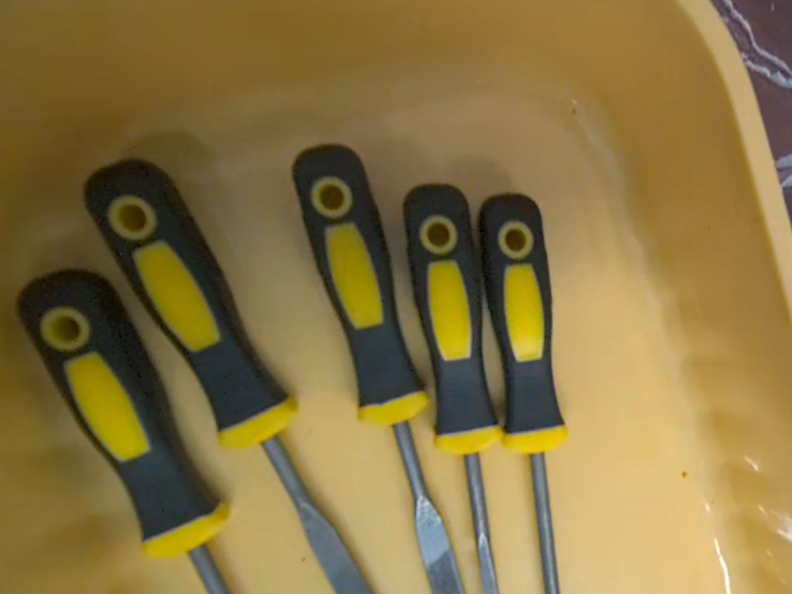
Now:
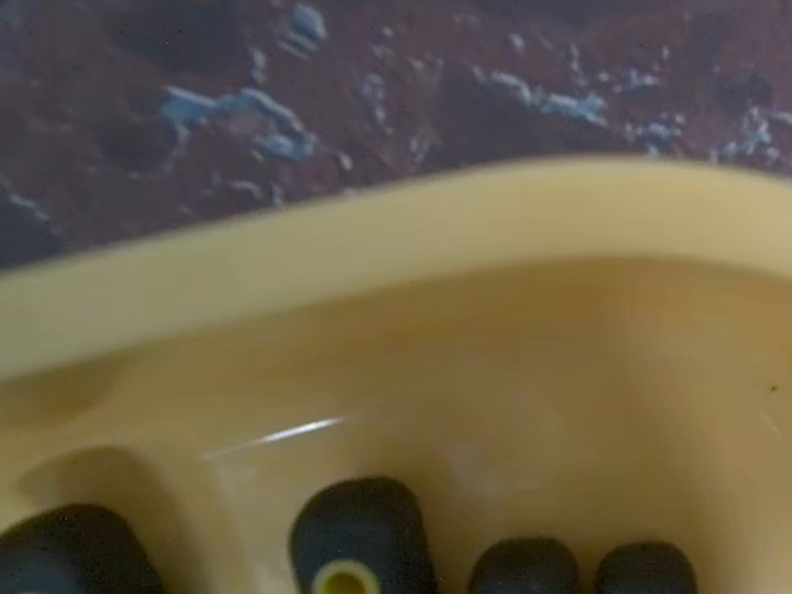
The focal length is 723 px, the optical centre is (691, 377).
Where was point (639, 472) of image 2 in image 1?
[498, 162]
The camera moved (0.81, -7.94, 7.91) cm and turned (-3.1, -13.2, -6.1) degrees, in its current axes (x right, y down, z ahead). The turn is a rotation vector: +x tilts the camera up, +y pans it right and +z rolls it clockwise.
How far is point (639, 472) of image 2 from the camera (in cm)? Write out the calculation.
In image 1: (498, 162)
Lens distortion: small, but non-square pixels can throw off triangulation
Estimated depth ~ 11.2 cm
